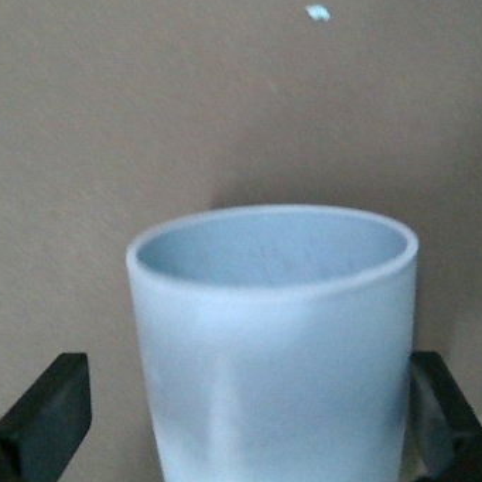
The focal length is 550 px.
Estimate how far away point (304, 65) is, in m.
0.190
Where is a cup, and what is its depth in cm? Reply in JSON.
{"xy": [273, 310], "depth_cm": 11.8}
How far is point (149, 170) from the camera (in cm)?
19.5
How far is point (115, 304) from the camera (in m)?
0.198
